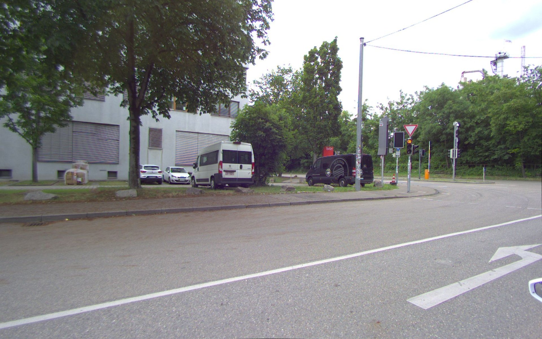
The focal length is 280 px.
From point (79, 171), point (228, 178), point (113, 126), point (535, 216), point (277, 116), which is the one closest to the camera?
point (535, 216)

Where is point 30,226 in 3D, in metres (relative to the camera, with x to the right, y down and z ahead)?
(-5.68, 1.22, 6.49)

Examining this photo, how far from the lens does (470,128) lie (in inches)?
1452

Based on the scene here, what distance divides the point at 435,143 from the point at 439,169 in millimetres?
3879

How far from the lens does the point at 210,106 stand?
46.5 ft

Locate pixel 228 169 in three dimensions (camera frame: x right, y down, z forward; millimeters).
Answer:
(-2287, -104, 14261)

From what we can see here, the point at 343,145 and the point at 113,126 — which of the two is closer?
the point at 113,126

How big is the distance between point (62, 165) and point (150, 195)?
58.6 feet

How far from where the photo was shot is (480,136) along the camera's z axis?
35.7m

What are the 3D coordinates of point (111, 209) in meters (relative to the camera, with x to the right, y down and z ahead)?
(-4.78, 1.09, 8.22)

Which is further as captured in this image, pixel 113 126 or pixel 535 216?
pixel 113 126

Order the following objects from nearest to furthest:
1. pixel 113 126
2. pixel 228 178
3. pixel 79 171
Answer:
pixel 228 178
pixel 79 171
pixel 113 126

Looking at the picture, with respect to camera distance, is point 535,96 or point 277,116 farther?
point 535,96

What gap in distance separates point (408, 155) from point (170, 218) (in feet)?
155

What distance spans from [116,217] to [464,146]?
161 feet

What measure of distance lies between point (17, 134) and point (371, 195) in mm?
26621

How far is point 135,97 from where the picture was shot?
12.0 m

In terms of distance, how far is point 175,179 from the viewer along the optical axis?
78.4ft

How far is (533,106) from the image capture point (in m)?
32.1

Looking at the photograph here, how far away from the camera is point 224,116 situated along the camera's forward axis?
3095 cm

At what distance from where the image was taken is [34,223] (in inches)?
274

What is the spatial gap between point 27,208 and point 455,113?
1803 inches

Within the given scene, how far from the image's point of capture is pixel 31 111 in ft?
67.9
